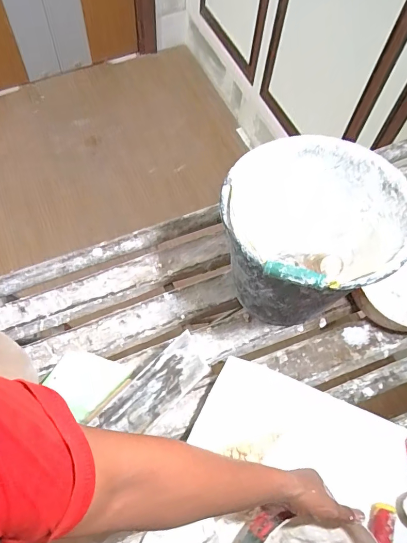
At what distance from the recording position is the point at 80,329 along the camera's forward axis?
70.8cm

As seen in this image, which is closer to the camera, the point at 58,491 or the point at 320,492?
the point at 58,491

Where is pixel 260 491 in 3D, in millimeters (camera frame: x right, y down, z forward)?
(64, 250, 414)

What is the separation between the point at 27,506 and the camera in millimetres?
214

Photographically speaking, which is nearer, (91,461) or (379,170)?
(91,461)

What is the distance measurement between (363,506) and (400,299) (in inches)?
14.86

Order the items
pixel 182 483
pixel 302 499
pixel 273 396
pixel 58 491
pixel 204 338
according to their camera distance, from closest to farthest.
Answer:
pixel 58 491 → pixel 182 483 → pixel 302 499 → pixel 273 396 → pixel 204 338

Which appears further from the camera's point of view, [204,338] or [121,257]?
[121,257]

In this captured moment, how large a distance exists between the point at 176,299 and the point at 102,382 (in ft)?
0.71

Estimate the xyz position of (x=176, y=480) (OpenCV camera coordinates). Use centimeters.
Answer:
(-2.5, 19.3, 33.0)

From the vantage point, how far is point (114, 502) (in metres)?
0.30

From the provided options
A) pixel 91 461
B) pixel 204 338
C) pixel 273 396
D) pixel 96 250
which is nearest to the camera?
pixel 91 461

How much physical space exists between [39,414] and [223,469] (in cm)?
21.3

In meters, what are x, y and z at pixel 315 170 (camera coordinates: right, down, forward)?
(0.178, -0.157, 0.690)

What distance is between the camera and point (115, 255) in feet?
2.66

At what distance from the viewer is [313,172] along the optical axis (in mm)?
693

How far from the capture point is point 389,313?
71.9 cm

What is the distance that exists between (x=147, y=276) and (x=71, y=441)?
531 mm

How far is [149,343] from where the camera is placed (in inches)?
28.03

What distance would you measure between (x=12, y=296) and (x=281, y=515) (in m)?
0.62

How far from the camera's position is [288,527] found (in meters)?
0.50

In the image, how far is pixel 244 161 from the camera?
0.65 meters

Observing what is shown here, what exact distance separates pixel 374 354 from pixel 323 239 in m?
0.23
